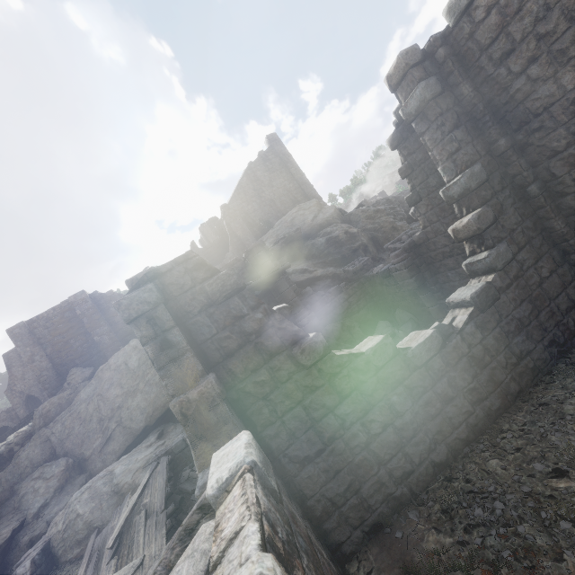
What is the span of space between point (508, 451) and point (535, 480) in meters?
0.73

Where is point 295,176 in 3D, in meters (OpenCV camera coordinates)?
(0.86, -12.52, 32.44)

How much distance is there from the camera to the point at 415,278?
11.8 meters

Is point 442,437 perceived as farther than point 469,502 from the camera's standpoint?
Yes

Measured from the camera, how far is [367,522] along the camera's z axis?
203 inches

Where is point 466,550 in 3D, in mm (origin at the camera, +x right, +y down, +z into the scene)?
(2596, 3806, 4164)

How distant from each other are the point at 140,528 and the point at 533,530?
9739 millimetres

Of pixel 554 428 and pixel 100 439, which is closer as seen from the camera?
pixel 554 428

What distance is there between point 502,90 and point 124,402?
22.9 meters

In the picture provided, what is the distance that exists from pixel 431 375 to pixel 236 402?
13.1ft

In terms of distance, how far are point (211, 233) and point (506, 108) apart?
36.1 meters

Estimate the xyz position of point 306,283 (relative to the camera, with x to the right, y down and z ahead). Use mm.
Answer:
(1310, -274, 19500)

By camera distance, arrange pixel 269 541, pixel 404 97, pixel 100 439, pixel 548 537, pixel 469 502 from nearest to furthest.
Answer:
pixel 269 541, pixel 548 537, pixel 469 502, pixel 404 97, pixel 100 439

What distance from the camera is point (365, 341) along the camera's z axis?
635cm

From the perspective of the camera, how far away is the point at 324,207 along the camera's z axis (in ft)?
86.1

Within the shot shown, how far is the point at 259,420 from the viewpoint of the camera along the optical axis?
5082mm

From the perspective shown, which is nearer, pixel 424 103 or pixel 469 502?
pixel 469 502

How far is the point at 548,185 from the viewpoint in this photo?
694 centimetres

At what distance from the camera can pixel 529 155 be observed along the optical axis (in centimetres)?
693

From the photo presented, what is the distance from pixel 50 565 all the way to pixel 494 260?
18.8m

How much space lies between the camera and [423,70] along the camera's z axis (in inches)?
281

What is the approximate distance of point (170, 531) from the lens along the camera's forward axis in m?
8.77

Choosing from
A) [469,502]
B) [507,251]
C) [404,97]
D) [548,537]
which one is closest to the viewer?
[548,537]
